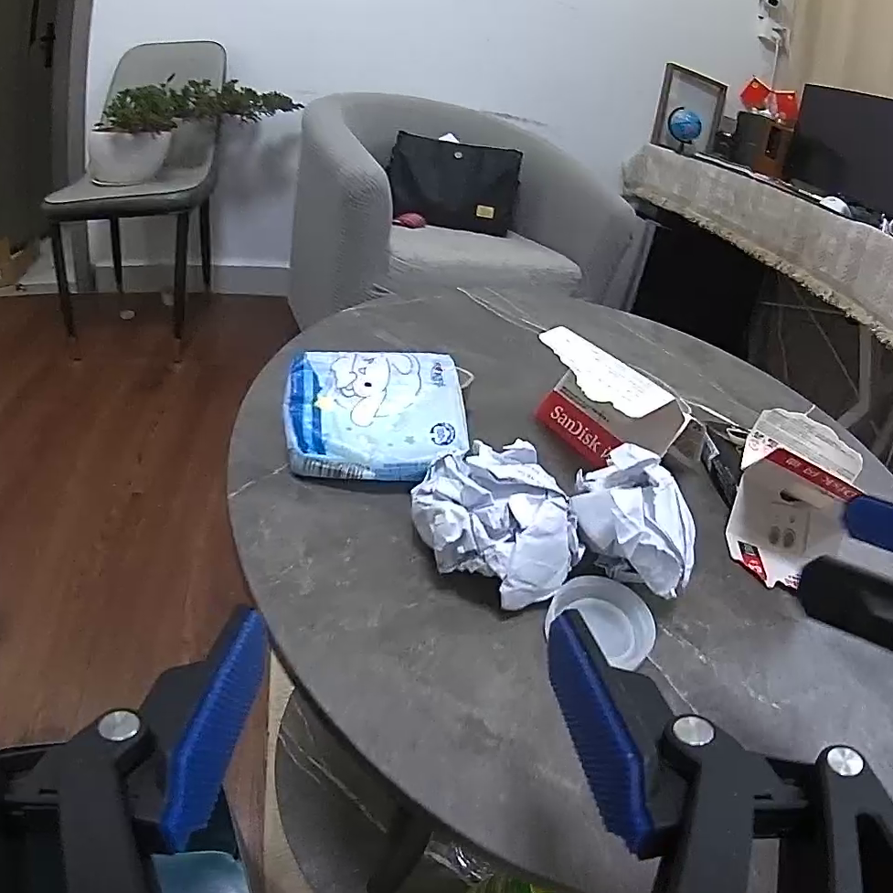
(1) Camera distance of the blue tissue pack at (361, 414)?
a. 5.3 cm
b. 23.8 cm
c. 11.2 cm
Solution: b
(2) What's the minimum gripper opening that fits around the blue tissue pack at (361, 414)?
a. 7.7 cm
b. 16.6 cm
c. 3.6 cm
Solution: a
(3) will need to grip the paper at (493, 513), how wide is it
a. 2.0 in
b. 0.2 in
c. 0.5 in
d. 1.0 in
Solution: a
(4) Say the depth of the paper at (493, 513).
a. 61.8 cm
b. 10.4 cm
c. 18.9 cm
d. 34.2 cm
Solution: c
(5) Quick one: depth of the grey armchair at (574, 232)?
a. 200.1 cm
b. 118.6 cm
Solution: b
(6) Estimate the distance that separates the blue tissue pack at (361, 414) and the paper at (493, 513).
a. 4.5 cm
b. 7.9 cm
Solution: b
